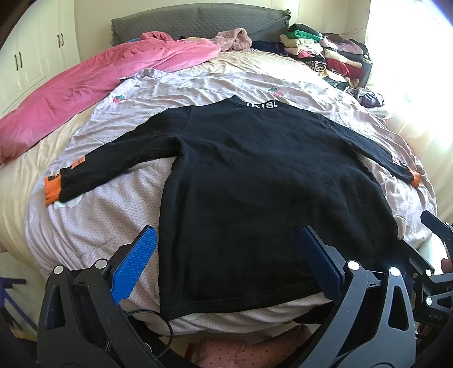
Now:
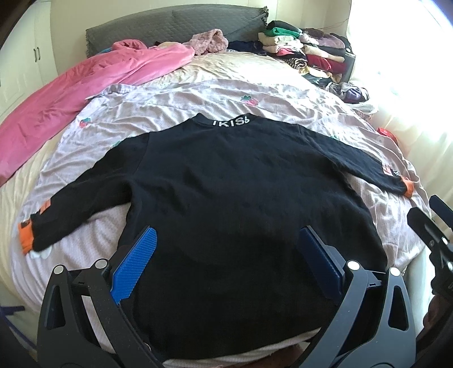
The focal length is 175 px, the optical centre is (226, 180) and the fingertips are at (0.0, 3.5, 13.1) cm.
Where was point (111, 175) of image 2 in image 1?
[156, 135]
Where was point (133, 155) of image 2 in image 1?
[177, 121]
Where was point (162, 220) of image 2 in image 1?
[207, 170]
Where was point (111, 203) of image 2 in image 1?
[156, 155]
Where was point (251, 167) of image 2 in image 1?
[282, 140]
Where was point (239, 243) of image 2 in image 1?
[277, 190]
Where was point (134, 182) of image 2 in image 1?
[181, 139]
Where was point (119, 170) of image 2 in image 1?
[163, 131]
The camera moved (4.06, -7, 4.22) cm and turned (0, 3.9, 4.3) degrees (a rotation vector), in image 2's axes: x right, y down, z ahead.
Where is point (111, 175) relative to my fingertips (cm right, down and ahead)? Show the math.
In image 1: (156, 135)
Lens distortion: too large to triangulate
Depth ≈ 26.6 cm
Right of the camera ≈ -20.7 cm
Down from the camera ≈ -0.9 cm
Offset = (right, down, depth) - fingertips = (-20.7, -0.9, 26.6) - (0.0, 3.5, 13.1) = (-20.7, -4.4, 13.5) cm
Between the fingers? no
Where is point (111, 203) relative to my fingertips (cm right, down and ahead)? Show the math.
In image 1: (156, 155)
Lens distortion: too large to triangulate
Depth ≈ 23.3 cm
Right of the camera ≈ -18.3 cm
Down from the camera ≈ 3.6 cm
Offset = (right, down, depth) - fingertips = (-18.3, 3.6, 23.3) - (0.0, 3.5, 13.1) = (-18.3, 0.1, 10.2) cm
Between the fingers? no
